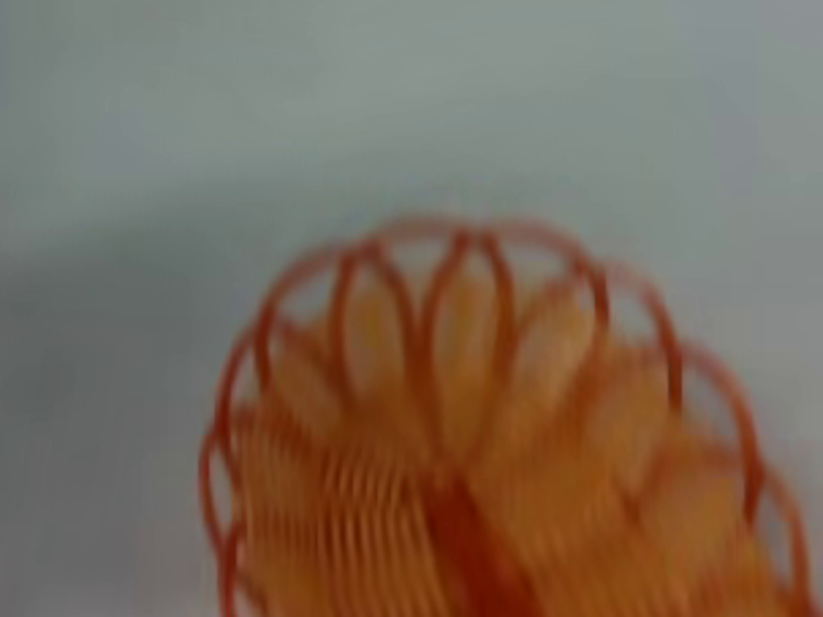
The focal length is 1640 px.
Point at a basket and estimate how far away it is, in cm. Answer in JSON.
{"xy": [495, 531], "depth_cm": 38.9}
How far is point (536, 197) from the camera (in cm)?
45.5
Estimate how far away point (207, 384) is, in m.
0.427
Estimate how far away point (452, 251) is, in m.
0.426
